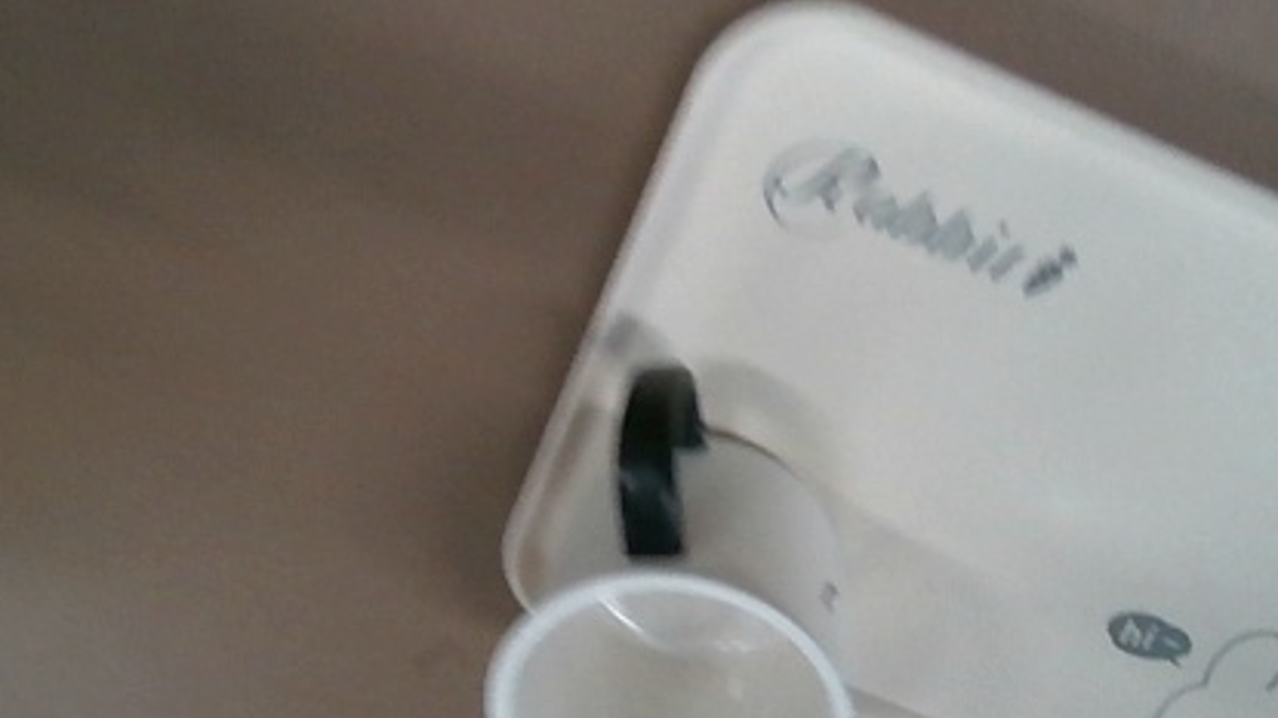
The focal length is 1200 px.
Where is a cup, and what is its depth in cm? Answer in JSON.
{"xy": [675, 707], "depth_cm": 37.6}
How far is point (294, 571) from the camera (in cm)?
41.2
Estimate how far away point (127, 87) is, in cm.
34.2
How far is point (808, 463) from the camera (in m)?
0.368
